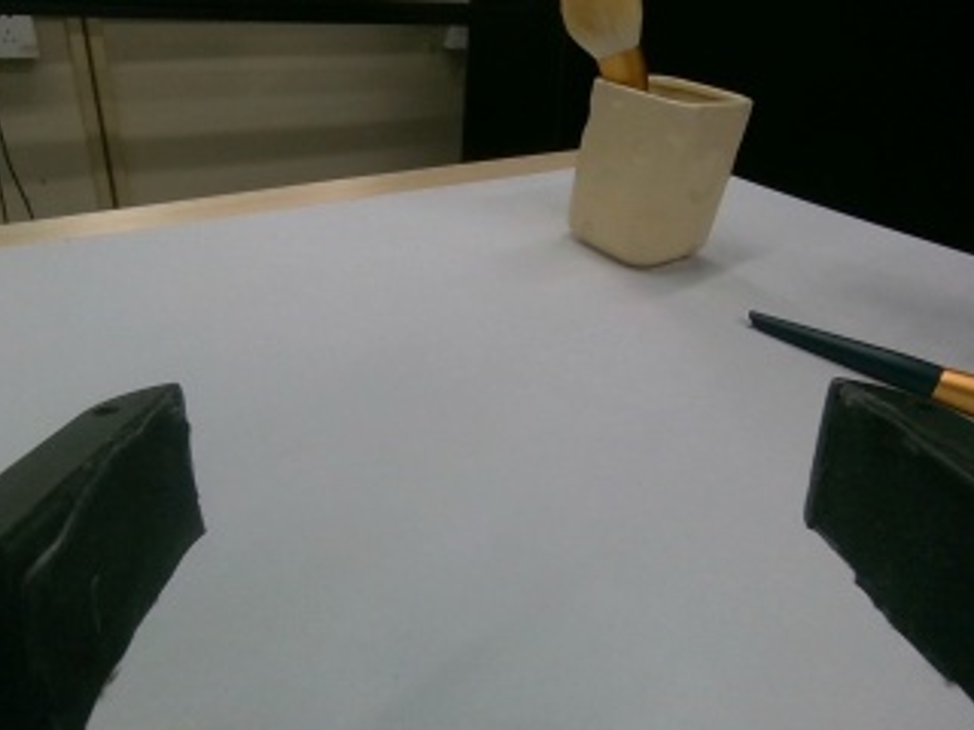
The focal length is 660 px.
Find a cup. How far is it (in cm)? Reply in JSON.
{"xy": [662, 132], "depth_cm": 39.7}
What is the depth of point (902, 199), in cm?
83.9
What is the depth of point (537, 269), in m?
0.43
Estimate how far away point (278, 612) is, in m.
0.20
